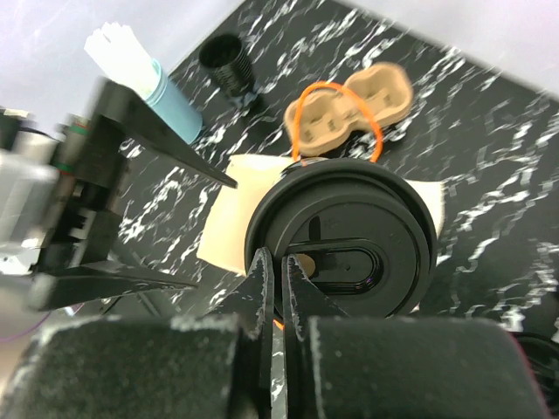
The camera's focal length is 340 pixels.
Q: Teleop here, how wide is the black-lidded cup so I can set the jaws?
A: 7.6 centimeters
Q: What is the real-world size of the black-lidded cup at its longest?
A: 14.2 centimeters
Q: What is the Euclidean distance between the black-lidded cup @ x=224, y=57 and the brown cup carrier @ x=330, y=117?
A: 23.2 centimeters
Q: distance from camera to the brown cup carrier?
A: 62.7 centimeters
